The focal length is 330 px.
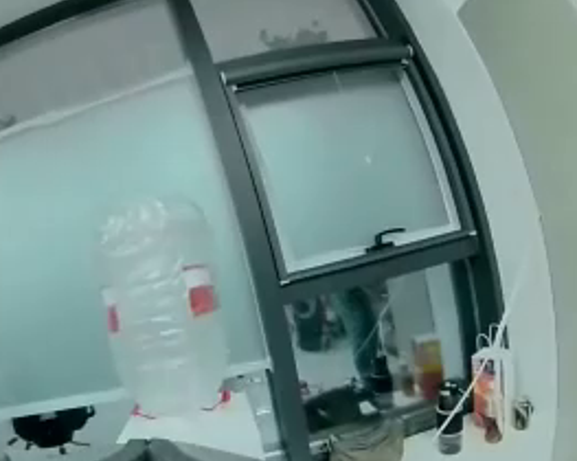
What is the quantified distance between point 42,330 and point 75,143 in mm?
778

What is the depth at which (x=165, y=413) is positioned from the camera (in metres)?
0.583

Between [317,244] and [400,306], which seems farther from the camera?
[400,306]

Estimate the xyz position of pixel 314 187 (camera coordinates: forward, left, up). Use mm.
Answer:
(1337, -102, 162)

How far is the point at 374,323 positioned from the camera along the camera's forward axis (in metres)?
1.510

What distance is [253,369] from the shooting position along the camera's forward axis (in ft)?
3.820

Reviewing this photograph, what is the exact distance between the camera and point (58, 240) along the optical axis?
1045 millimetres

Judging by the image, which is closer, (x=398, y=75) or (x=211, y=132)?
(x=211, y=132)

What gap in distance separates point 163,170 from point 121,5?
900mm

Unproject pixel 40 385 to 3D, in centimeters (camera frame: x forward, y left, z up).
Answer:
(93.9, 92.0, -60.7)

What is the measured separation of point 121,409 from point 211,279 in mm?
821

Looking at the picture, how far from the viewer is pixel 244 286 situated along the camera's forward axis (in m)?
1.213

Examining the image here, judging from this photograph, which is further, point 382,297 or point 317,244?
point 382,297

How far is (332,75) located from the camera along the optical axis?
4.719 ft

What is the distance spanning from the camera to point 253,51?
1.419 metres

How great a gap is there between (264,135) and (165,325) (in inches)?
37.18

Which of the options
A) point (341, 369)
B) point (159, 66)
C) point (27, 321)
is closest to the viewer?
point (27, 321)

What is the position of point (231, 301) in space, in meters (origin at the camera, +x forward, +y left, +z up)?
(1.191, 0.198, -0.259)

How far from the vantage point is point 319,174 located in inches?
53.26

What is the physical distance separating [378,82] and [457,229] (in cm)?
68.6

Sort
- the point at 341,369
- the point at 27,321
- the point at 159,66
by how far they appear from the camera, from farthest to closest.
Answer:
the point at 341,369, the point at 159,66, the point at 27,321

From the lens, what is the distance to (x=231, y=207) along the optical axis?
49.09 inches

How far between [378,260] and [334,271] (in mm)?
180
